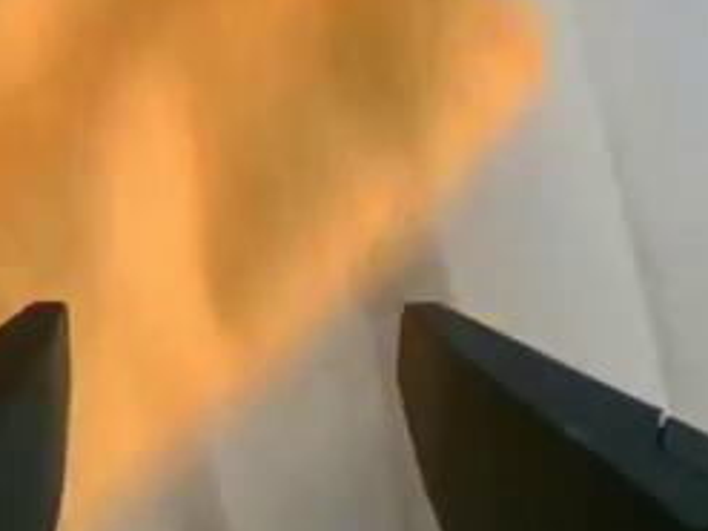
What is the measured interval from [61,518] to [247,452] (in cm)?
3.7

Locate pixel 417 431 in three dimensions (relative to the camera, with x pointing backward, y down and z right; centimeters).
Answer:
(-10.9, 1.8, 0.6)

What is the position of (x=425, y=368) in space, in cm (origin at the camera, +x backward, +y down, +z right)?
(-10.6, 1.1, 0.7)

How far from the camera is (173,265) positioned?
0.16m

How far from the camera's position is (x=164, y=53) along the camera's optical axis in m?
0.16

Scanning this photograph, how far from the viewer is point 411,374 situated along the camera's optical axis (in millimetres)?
113

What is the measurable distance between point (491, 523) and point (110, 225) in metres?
0.09

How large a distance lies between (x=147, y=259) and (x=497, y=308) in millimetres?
73

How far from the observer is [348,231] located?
165mm

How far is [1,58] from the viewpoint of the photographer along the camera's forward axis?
0.507 feet

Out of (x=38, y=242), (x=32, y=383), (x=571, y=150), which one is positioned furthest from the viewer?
(x=571, y=150)

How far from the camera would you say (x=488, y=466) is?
0.301 ft

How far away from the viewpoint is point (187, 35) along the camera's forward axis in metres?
0.16

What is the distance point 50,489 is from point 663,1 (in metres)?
0.16

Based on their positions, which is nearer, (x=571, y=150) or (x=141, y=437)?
(x=141, y=437)

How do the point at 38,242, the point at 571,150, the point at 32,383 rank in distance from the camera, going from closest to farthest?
the point at 32,383 → the point at 38,242 → the point at 571,150

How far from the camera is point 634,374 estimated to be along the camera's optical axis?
20.3 centimetres

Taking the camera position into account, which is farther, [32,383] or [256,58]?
[256,58]

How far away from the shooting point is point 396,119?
0.17m

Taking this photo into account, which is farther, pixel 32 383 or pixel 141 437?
pixel 141 437

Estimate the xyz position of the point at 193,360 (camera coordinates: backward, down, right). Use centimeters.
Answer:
(-15.9, 1.6, -2.8)
